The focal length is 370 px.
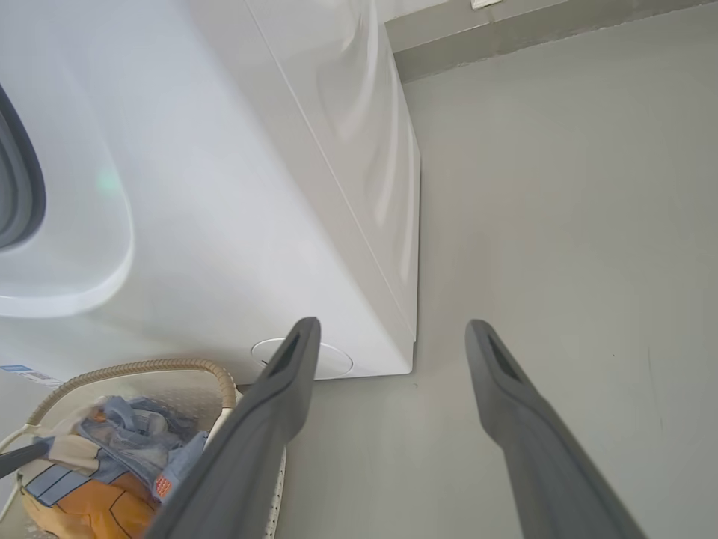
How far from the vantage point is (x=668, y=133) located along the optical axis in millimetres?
486

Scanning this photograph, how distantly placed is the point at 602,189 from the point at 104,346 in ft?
2.049

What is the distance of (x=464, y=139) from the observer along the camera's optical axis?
2.119 ft

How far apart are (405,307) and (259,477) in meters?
0.336

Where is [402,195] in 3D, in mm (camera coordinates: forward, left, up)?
(456, -56, 90)

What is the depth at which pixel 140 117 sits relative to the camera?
183 millimetres

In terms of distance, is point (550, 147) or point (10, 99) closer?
point (10, 99)

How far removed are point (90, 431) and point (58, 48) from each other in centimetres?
33.4

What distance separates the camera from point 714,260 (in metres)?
0.357

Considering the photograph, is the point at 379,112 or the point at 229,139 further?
the point at 379,112

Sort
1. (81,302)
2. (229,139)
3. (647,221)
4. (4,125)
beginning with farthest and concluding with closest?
(647,221)
(81,302)
(4,125)
(229,139)

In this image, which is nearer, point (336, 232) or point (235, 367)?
point (336, 232)

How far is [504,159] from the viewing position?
57.6 cm

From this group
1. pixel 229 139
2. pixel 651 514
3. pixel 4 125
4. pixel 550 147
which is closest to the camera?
pixel 229 139

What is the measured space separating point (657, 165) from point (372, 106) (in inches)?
15.37

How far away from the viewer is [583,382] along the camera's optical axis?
33.9cm

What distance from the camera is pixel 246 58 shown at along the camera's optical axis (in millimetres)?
177

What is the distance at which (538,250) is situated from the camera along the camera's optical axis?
448 mm

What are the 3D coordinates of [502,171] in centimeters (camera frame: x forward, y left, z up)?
(56.1, -22.3, 15.1)

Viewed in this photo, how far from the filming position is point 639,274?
1.248 feet

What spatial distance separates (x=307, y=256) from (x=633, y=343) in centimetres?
32.3

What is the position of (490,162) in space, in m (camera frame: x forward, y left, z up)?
(0.585, -0.213, 0.172)

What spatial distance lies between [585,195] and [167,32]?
497 mm
